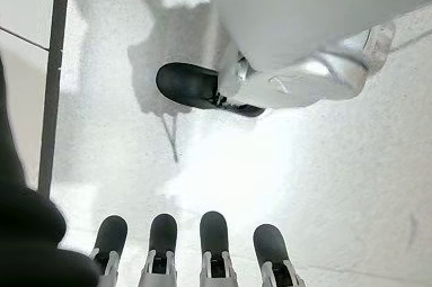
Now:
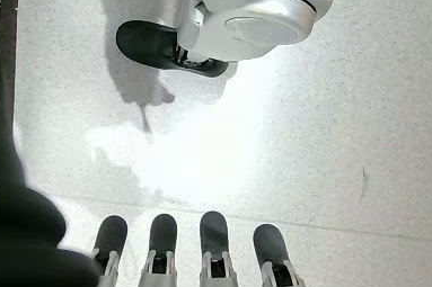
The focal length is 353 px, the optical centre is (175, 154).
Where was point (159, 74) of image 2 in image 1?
[197, 114]
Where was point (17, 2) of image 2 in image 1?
[62, 45]
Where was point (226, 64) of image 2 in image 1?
[266, 109]
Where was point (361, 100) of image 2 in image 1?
[408, 143]
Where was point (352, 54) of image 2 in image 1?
[398, 96]
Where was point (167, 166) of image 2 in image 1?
[202, 205]
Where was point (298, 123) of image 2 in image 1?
[340, 165]
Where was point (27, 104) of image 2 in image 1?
[68, 141]
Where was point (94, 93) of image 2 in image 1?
[132, 132]
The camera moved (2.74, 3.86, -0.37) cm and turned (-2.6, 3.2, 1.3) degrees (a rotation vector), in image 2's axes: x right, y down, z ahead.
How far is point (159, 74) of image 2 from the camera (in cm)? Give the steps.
Same point in image 1: (197, 114)
Lens distortion: small
Corrected for the turn = (197, 114) rotated by (2.6, -3.2, -1.3) degrees = (176, 97)
Shift in y = 97 − 74 = 23 px
Pixels from centre = 97 − 154 = -57 px
Depth = (focal length × move down − pixels from centre × move ahead) / shift = (353 × 3.86 − (-57) × (-0.37)) / 23 = (1362.58 − 21.09) / 23 = 1341.49 / 23 = 58.3 cm
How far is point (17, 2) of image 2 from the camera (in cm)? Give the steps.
Same point in image 1: (62, 45)
Lens distortion: too large to triangulate
Estimated depth ≈ 55.9 cm
